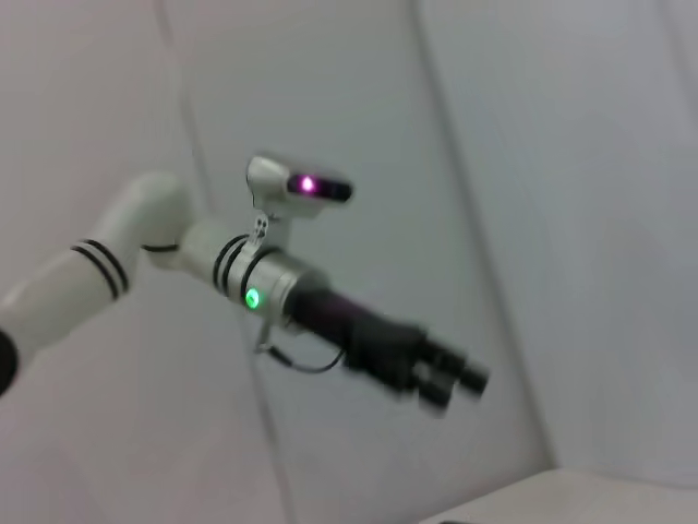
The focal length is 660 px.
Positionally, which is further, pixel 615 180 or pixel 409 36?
pixel 409 36

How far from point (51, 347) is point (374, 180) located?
0.464 metres

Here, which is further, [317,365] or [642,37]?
[317,365]

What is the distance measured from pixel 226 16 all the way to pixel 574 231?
0.522 m

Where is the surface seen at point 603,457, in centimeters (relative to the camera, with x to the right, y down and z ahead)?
(30.7, 24.2, 82.9)

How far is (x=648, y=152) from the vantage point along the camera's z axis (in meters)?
0.661

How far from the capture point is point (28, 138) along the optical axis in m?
0.779

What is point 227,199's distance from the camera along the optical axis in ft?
2.803

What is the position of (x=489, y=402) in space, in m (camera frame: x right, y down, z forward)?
(0.190, 0.198, 0.948)

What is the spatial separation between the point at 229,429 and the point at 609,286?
485 millimetres

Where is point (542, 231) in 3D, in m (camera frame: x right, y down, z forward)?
(0.236, -0.040, 0.839)

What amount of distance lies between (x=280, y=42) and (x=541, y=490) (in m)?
0.685

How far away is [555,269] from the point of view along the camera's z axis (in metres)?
0.833

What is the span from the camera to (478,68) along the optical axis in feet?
2.904

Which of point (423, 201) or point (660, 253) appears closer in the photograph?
point (660, 253)

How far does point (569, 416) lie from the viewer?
2.863 feet

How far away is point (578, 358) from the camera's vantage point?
2.725ft

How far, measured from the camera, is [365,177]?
3.045 ft

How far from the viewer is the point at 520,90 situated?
32.23 inches

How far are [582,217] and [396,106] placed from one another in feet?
1.073

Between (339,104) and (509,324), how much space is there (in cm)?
39.6
